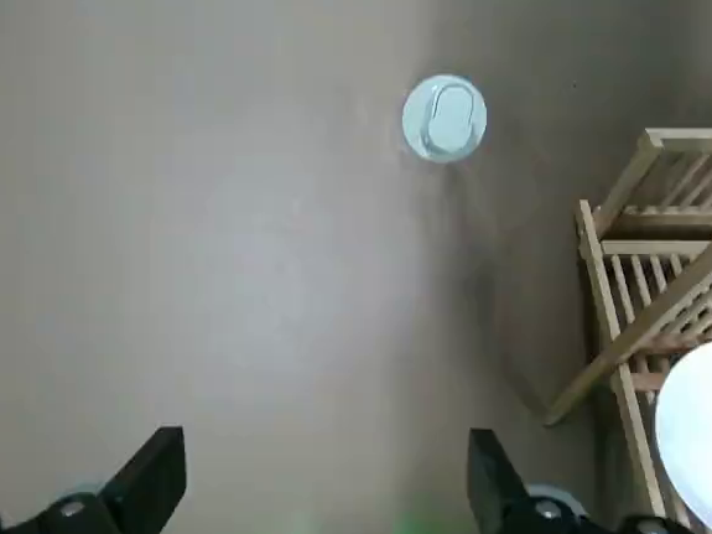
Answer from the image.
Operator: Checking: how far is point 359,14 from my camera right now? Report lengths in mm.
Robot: 532mm
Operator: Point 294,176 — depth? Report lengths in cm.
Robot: 58cm
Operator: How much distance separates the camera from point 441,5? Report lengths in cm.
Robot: 53cm
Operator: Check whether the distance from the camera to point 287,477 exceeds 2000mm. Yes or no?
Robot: No
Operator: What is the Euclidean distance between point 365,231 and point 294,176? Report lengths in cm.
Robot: 11cm
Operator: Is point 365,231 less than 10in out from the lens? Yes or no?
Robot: No
